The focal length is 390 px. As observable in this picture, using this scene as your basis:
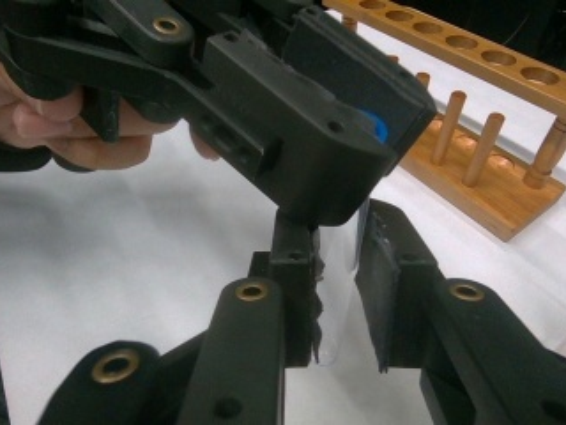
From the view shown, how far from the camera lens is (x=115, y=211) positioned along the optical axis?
0.28m

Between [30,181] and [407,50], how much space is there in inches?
15.99

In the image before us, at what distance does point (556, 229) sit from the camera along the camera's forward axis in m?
0.26

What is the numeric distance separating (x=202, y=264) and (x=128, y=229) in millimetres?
64

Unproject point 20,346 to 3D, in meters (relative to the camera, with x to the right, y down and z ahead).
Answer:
(-0.144, 0.073, 0.216)

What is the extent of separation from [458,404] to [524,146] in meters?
0.32

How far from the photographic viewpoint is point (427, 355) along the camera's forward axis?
0.255 feet

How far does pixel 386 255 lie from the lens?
8.1cm

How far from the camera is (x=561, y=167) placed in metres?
0.30

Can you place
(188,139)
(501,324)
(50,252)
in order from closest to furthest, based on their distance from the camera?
1. (501,324)
2. (50,252)
3. (188,139)

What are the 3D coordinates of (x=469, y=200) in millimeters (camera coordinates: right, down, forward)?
(131, -8, 263)

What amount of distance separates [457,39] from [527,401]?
0.29 m

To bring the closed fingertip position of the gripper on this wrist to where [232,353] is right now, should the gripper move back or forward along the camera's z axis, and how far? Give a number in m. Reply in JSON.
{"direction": "back", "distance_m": 0.056}

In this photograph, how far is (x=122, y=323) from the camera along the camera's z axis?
22.3 cm

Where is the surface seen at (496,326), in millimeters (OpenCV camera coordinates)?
(34, 18, 60)

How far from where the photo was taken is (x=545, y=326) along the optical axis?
212mm

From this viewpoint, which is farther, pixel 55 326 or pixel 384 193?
pixel 384 193

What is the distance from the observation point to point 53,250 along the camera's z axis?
0.26 meters

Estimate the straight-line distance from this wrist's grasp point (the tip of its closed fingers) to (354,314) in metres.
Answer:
0.12

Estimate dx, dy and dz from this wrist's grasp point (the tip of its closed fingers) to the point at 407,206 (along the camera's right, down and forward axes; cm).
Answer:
(7.8, -1.1, 16.6)

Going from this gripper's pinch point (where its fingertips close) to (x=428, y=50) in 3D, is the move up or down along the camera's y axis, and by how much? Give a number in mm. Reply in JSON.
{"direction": "up", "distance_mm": 124}

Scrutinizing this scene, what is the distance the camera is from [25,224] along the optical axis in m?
0.28

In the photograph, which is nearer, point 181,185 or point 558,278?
point 558,278

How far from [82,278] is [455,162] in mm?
273

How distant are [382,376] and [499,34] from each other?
153.8cm

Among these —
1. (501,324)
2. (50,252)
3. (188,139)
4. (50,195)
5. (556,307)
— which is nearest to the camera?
(501,324)

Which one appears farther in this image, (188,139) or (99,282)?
(188,139)
